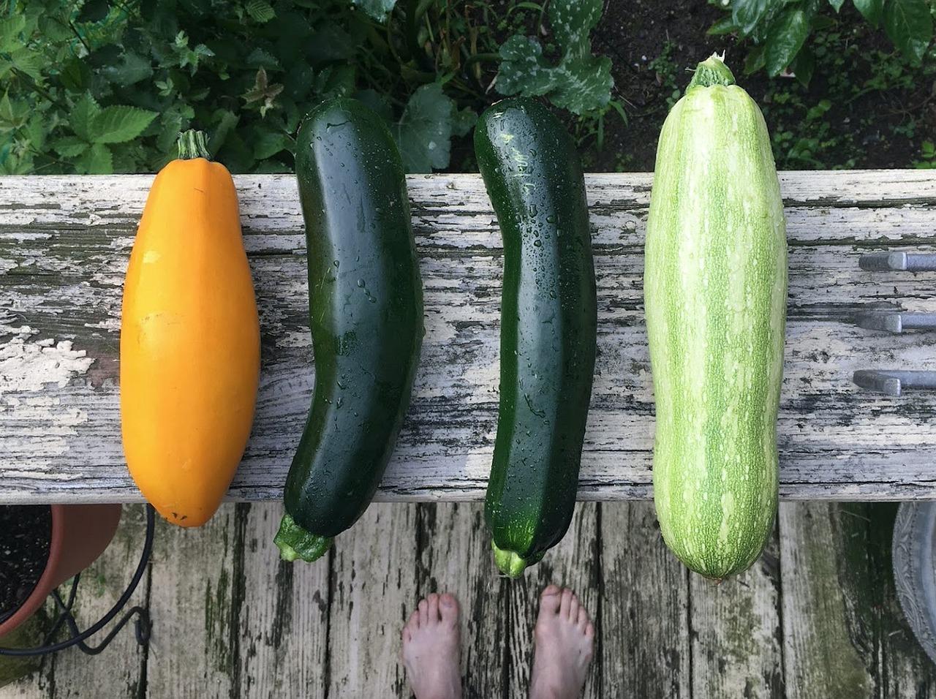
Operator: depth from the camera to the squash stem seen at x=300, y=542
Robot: 43 cm
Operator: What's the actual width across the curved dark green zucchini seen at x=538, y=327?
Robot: 4 cm
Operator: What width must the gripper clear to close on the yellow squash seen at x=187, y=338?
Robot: 6 cm
